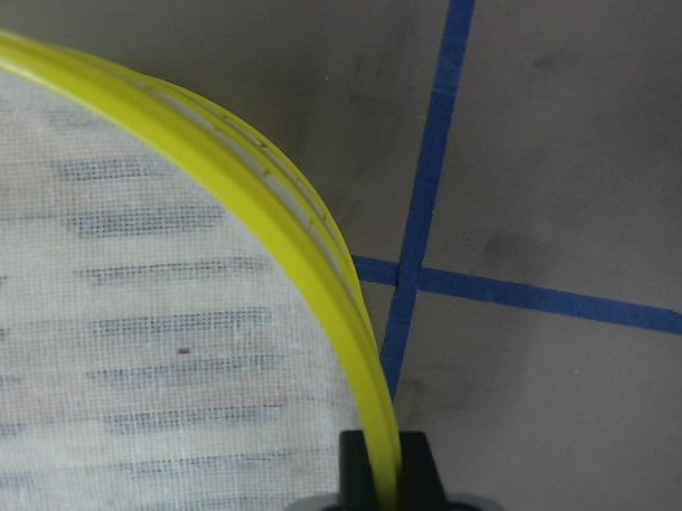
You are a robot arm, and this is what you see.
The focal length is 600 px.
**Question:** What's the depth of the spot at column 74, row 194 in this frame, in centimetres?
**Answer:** 15.2 centimetres

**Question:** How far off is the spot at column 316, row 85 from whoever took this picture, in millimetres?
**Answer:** 240 millimetres

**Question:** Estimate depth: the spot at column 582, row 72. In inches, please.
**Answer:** 9.5 inches

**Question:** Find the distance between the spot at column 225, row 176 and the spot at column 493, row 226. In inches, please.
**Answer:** 6.4 inches

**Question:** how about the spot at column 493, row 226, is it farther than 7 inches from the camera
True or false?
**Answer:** True

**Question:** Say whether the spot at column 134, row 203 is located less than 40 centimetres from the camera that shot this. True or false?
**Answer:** True

